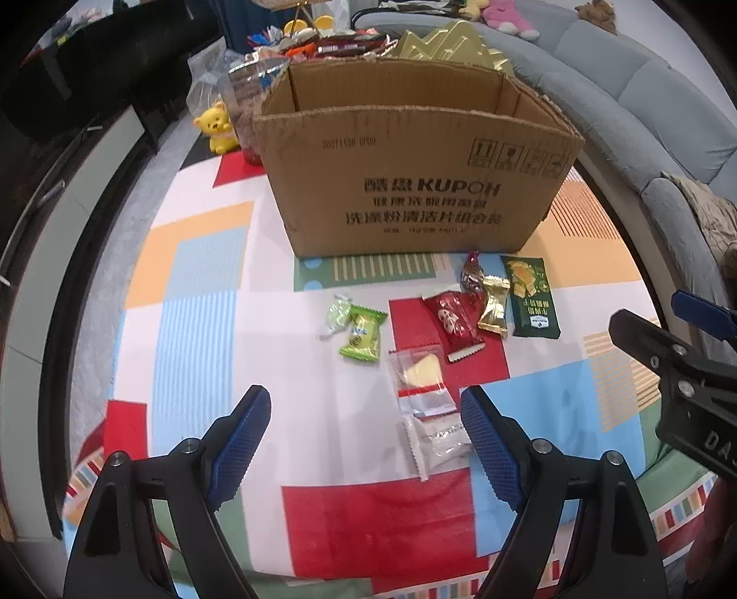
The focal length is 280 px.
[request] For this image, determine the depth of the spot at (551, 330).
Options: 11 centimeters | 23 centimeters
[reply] 23 centimeters
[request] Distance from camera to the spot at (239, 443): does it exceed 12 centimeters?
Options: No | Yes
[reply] No
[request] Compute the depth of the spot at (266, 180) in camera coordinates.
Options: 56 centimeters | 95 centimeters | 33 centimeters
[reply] 33 centimeters
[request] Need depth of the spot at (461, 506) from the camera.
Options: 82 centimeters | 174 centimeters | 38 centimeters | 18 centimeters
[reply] 18 centimeters
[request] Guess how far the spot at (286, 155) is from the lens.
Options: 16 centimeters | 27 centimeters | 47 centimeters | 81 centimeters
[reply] 16 centimeters
